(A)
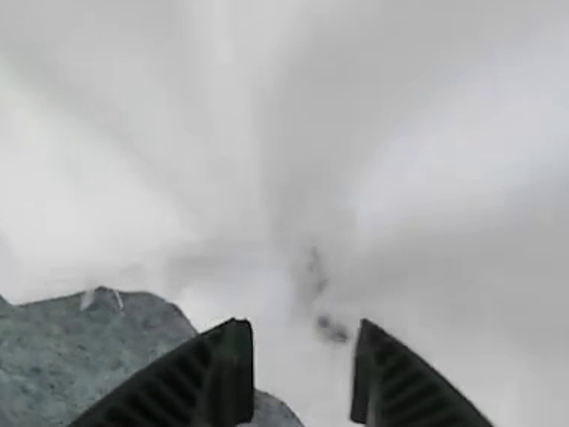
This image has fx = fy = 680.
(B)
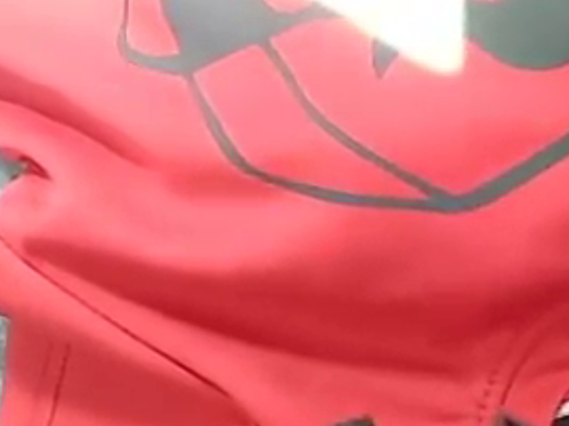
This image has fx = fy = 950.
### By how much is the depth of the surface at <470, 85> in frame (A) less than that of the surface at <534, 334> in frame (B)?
9.5 cm

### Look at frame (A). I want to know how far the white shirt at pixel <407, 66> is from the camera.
About 11.7 cm

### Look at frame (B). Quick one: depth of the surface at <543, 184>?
About 19.5 cm

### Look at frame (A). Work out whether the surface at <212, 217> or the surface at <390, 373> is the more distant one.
The surface at <212, 217>

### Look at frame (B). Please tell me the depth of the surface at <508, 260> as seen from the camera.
About 19.7 cm

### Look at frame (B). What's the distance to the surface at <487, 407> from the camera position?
About 22.2 cm

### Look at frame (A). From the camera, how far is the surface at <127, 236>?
About 14.9 cm

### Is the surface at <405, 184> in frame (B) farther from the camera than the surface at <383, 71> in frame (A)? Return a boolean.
True

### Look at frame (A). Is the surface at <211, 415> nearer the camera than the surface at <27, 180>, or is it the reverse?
The surface at <211, 415>

